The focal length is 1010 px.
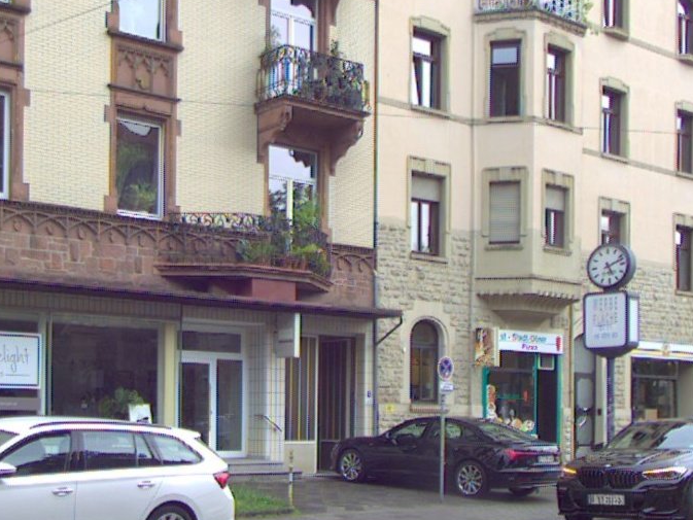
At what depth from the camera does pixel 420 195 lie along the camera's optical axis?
86.3 feet

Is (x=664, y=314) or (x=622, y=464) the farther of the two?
(x=664, y=314)

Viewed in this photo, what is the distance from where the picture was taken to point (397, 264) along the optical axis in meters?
25.2

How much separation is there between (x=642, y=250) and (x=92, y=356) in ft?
55.7

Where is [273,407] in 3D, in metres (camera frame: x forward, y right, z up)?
(22.09, -1.61, -3.06)

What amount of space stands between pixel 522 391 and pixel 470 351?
4.35 m

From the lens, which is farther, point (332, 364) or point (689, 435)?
point (332, 364)

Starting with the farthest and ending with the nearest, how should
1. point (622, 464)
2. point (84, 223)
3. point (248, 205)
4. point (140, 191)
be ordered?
point (248, 205)
point (140, 191)
point (84, 223)
point (622, 464)

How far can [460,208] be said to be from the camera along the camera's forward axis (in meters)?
27.0

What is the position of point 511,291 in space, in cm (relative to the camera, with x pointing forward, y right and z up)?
(2704, 407, -84)

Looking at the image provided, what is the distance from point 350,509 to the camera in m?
15.1

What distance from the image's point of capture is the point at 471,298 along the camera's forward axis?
87.8 feet

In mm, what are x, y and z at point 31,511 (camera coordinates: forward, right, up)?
(9088, -2956, -2254)

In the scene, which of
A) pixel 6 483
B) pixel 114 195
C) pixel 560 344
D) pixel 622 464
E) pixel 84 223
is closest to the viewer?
pixel 6 483

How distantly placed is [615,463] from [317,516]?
450 cm

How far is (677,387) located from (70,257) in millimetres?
21869

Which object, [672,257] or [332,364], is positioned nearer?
[332,364]

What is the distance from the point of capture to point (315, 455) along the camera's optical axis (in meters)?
24.8

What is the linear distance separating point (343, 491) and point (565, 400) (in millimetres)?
12884

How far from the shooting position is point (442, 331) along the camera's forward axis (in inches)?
1028

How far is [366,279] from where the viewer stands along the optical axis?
24.5 metres

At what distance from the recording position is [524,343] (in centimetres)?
2814

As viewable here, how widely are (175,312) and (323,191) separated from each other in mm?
4702
